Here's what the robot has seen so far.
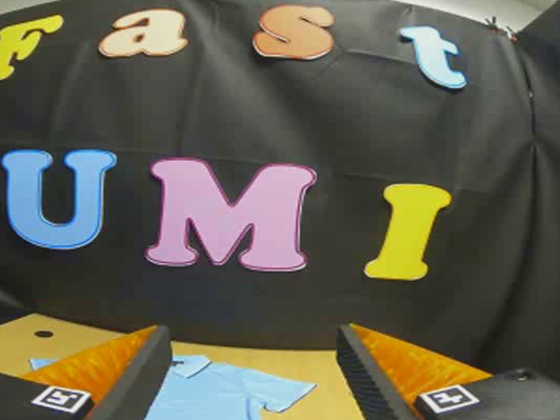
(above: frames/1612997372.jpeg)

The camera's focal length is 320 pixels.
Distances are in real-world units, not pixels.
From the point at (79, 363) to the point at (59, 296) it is 33.5 in.
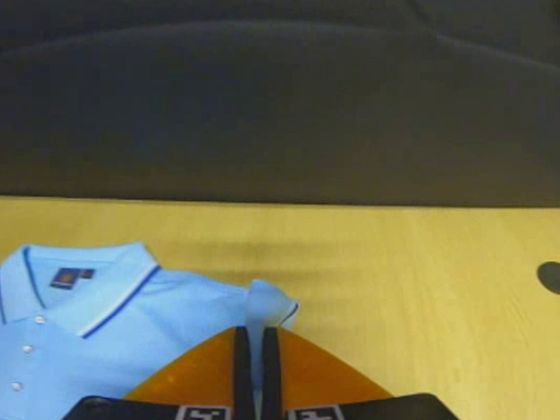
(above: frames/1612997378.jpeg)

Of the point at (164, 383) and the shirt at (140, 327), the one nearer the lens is the point at (164, 383).
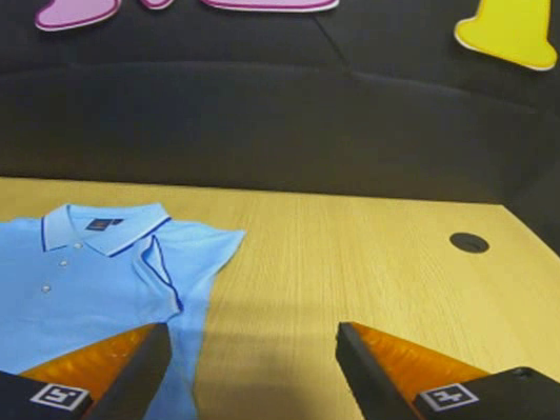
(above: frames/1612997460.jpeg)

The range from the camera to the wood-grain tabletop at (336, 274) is 12.8 in.
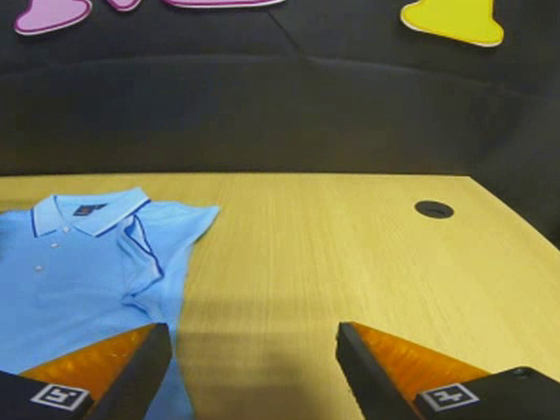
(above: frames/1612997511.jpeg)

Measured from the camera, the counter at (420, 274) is 11.5 in away.
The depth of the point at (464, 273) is 11.4 in.
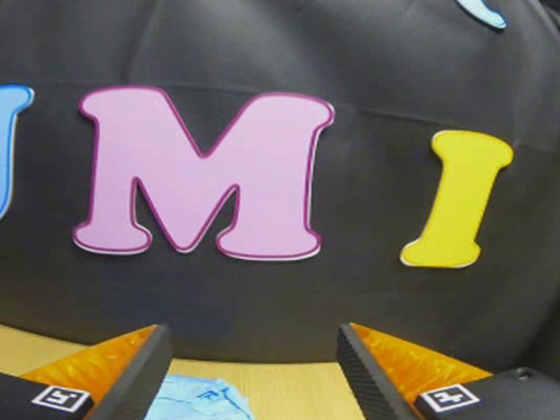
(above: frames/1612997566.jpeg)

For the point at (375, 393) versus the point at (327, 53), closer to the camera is the point at (375, 393).
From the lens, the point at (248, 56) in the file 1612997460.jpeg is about 13.8 in away.
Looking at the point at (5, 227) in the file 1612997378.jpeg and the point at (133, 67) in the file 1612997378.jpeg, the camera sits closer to the point at (133, 67) in the file 1612997378.jpeg.
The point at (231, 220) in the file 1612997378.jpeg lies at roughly 13.8 in from the camera.
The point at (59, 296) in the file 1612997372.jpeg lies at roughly 27.8 in from the camera.
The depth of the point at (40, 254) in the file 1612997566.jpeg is 14.8 in.
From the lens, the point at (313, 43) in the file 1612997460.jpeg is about 13.2 in away.
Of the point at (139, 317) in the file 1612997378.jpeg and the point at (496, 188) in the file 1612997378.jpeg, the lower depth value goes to the point at (139, 317) in the file 1612997378.jpeg.
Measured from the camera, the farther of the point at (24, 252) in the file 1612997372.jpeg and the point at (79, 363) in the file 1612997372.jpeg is the point at (24, 252) in the file 1612997372.jpeg.
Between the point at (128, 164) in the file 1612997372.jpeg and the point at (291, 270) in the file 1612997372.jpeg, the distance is 18.7 in.
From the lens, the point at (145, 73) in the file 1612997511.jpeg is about 15.3 in away.
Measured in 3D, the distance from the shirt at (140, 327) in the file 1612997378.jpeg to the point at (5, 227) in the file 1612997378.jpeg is 12.1 in.
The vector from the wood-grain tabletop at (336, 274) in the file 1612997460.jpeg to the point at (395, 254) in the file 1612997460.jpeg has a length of 3.6 in.
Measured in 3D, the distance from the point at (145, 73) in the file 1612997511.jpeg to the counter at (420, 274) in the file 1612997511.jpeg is 18.0 in.
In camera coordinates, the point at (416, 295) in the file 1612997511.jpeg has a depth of 10.4 in.
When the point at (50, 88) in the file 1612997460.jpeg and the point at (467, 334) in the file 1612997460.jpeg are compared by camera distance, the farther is the point at (50, 88) in the file 1612997460.jpeg.
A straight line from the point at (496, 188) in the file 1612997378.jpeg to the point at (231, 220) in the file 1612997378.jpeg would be 13.1 in long.
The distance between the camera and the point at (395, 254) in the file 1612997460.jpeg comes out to 14.3 in.
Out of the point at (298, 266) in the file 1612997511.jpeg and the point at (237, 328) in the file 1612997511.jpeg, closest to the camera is the point at (237, 328) in the file 1612997511.jpeg.
